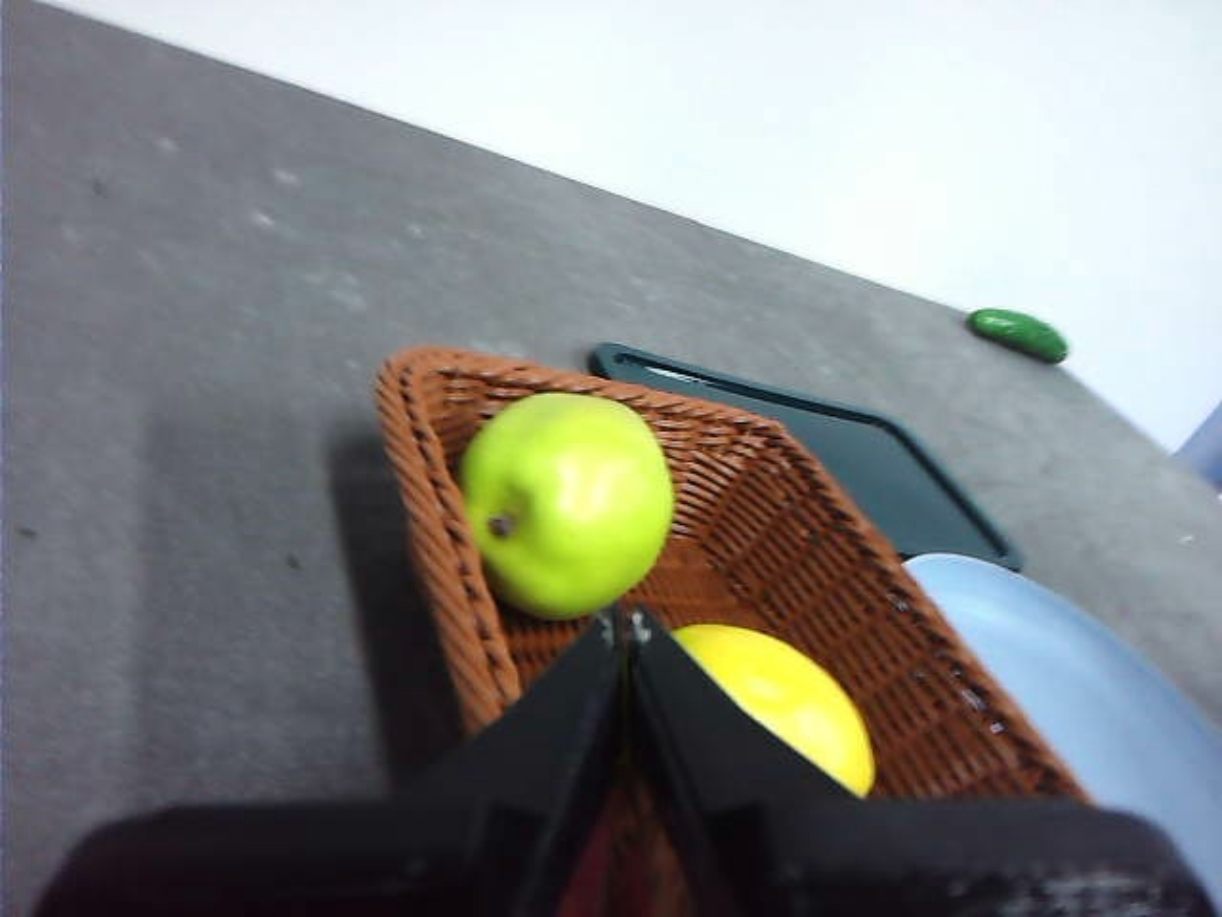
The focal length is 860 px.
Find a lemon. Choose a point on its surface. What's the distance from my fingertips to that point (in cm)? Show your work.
Where the fingertips would meet: at (624, 635), depth ≈ 13.3 cm
Lemon: at (783, 702), depth ≈ 23.4 cm
Forward = object depth − fingertip depth = 23.4 − 13.3 = 10.1 cm
Right of the fingertips ≈ 4.3 cm
Down from the fingertips ≈ 3.8 cm
Straight-line distance = √(forward² + right² + down²) = √(10.1² + 4.3² + 3.8²) = 11.6 cm
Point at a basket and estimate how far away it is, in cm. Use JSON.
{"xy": [430, 499], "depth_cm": 23.7}
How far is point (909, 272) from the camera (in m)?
1.032
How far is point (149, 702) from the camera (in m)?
0.227
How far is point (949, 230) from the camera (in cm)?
101.0
